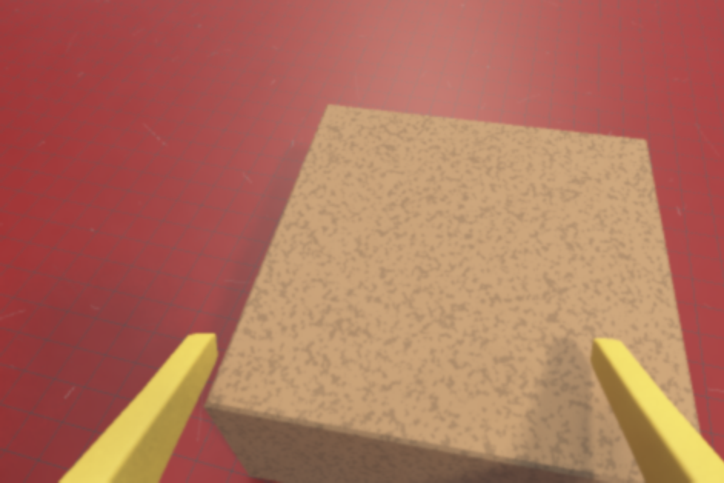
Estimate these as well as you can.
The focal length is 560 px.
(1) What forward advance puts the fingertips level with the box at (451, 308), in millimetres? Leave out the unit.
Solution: 16
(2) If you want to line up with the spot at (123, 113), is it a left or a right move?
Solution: left
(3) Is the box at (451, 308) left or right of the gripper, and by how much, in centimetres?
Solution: 1.1 right
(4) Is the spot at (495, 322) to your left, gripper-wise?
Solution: no
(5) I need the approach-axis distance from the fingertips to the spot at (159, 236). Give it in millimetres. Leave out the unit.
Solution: 88
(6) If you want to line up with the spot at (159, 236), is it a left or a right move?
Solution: left
